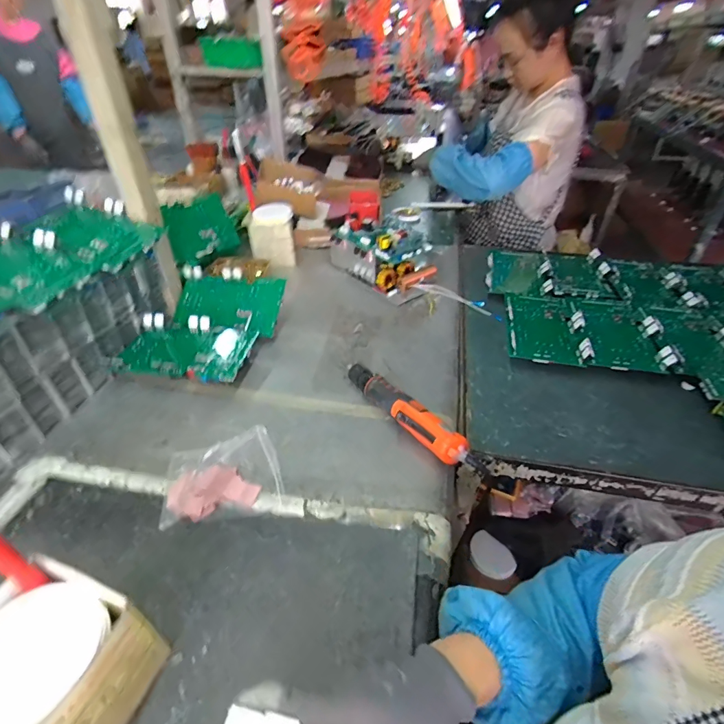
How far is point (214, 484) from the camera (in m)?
0.479
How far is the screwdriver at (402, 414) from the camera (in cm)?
59.1
